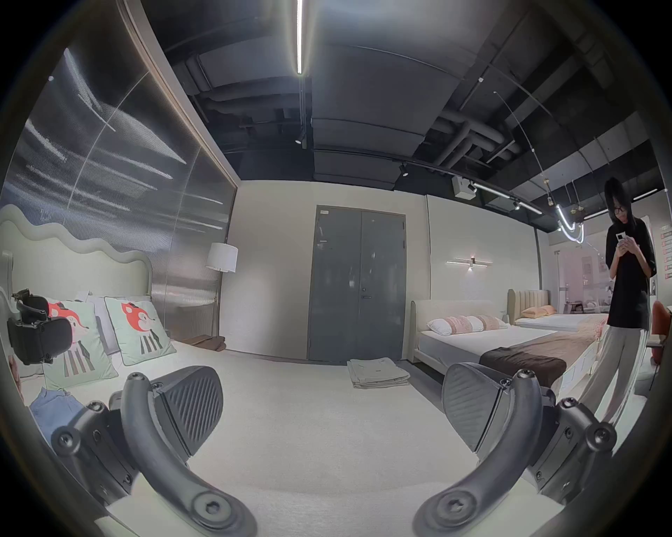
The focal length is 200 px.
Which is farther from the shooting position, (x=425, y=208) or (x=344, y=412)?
(x=425, y=208)

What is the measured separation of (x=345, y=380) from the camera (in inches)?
38.06

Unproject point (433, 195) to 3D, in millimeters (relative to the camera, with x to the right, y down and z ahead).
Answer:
(1779, -1357, 3216)

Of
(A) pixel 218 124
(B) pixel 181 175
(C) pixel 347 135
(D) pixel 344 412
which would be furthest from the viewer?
(A) pixel 218 124

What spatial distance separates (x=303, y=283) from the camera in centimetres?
281.9

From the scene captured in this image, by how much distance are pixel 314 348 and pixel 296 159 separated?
3.105 m

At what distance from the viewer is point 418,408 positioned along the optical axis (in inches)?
25.69

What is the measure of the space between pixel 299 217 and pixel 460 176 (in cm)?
255.0

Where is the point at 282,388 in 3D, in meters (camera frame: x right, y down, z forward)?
(-0.256, 0.566, 0.814)

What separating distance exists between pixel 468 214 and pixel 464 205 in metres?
0.178

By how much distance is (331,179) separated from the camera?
2.993m

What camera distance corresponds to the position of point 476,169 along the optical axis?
3278 mm

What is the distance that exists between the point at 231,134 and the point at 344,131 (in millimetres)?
2451

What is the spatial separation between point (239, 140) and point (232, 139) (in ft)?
0.482

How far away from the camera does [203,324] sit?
2.151 m

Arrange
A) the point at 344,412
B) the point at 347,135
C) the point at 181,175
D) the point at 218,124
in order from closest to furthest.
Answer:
the point at 344,412, the point at 181,175, the point at 347,135, the point at 218,124

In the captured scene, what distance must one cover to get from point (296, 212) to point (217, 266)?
58.37 inches

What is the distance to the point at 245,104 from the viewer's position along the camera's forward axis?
2.057m

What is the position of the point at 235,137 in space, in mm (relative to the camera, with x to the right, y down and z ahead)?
(-1920, -2528, 2934)

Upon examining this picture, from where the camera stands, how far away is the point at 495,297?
301.2cm

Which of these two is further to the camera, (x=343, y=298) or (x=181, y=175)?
(x=343, y=298)

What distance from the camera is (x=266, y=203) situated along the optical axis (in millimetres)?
2932

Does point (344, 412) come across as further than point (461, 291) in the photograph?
No
